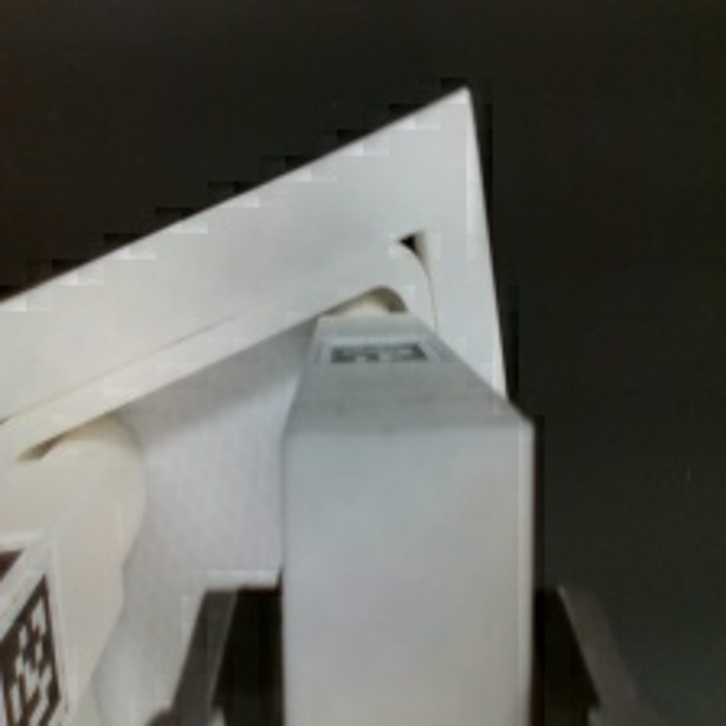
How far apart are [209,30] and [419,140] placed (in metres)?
0.080

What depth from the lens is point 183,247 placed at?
164 millimetres

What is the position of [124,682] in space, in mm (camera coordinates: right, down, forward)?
(-99, 74, 208)

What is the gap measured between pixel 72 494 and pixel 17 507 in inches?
0.55

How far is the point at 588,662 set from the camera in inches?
2.98

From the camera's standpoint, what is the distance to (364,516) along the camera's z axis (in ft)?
0.216

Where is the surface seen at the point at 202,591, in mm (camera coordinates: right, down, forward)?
(-67, 53, 207)

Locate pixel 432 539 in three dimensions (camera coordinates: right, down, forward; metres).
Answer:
(0.008, 0.013, 0.067)

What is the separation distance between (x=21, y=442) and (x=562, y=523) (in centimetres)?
20.2

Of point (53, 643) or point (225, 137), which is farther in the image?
point (225, 137)

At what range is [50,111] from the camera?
0.596 ft

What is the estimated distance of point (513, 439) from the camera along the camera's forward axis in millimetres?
66

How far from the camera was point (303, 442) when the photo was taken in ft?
0.213

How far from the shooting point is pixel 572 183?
0.201m

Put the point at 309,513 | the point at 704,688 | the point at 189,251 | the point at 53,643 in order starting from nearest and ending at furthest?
the point at 309,513 < the point at 53,643 < the point at 189,251 < the point at 704,688

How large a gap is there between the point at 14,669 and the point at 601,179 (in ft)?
0.680

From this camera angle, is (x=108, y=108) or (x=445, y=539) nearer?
(x=445, y=539)

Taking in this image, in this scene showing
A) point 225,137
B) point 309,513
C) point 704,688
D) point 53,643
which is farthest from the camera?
point 704,688

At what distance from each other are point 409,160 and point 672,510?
146 millimetres

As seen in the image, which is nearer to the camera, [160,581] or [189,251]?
[189,251]

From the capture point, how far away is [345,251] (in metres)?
0.169

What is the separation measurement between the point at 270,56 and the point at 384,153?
0.051 metres

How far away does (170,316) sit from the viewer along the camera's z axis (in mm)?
167
